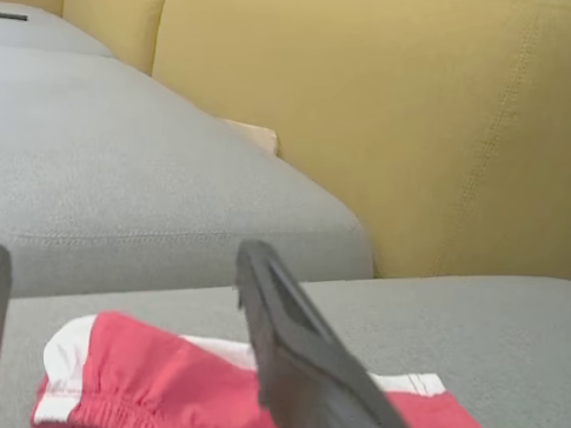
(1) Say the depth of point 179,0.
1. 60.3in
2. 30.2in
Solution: 1
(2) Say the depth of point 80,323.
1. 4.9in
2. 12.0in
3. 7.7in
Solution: 2
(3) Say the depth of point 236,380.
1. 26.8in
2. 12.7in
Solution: 2
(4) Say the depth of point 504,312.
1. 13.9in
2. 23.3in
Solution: 2
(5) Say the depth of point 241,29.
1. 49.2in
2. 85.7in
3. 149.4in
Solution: 1
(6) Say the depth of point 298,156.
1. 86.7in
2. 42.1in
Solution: 2
